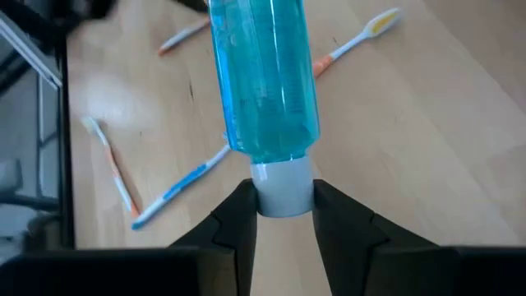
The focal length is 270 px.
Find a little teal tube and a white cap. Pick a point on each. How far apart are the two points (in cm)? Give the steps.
Little teal tube: at (260, 38), depth ≈ 8.6 cm
White cap: at (282, 179), depth ≈ 9.0 cm
Gap across the image ≈ 4.7 cm
Depth gap = 9.0 − 8.6 = 0.4 cm
Straight-line distance = √(gap across the image² + depth gap²) = √(4.7² + 0.4²) = 4.7 cm
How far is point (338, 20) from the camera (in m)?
0.253
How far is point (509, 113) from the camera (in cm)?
17.8
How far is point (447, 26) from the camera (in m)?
0.209
